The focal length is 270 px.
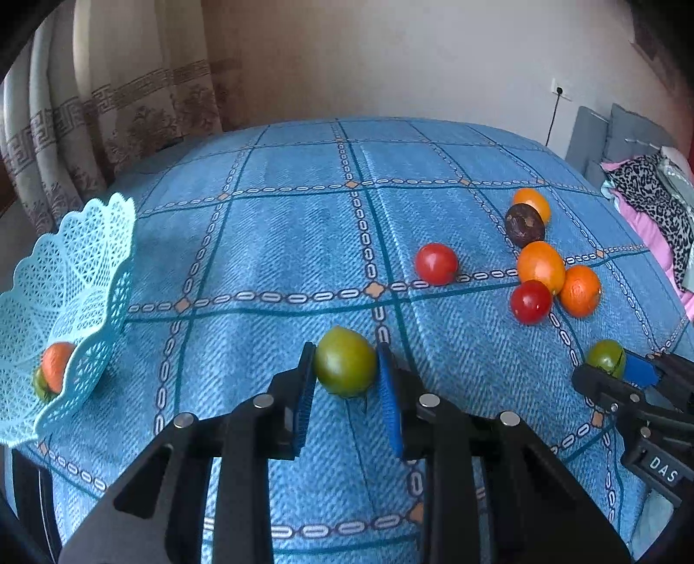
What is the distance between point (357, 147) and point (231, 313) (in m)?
0.261

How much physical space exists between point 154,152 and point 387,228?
53.5cm

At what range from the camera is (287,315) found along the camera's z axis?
151mm

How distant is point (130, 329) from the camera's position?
13.8 centimetres

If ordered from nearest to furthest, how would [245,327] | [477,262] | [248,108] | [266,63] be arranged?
1. [245,327]
2. [477,262]
3. [266,63]
4. [248,108]

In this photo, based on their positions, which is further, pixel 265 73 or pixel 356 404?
pixel 265 73

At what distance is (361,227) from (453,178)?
0.457 feet

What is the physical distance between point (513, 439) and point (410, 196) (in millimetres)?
220

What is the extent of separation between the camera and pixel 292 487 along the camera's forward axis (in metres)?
0.092

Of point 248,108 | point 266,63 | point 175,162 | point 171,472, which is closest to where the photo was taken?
point 171,472

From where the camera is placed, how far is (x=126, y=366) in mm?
120

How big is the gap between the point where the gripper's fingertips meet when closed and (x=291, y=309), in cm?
4.3

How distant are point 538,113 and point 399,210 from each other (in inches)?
54.50

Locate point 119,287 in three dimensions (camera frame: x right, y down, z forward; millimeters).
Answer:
(-112, 1, 98)

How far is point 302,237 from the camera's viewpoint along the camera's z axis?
0.644ft

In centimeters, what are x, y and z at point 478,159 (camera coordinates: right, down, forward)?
(18.0, -16.9, 30.0)

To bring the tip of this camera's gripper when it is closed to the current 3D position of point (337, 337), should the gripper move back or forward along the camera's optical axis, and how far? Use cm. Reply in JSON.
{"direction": "back", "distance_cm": 1.9}

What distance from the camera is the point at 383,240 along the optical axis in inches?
7.67

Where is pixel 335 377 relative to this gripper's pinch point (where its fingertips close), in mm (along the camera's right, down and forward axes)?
(-3, 3, -25)

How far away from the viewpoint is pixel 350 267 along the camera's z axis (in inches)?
7.00

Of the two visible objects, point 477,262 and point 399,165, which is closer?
point 477,262

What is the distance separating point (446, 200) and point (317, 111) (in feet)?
3.112

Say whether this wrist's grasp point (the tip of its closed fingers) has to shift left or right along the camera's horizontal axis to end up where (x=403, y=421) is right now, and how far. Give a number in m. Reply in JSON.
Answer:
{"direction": "right", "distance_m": 0.018}

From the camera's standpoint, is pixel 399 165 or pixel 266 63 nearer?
pixel 399 165

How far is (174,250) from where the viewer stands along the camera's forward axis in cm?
18.7

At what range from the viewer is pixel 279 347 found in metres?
0.137

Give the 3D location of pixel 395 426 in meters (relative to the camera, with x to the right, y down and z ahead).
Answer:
(0.016, 0.044, 0.073)
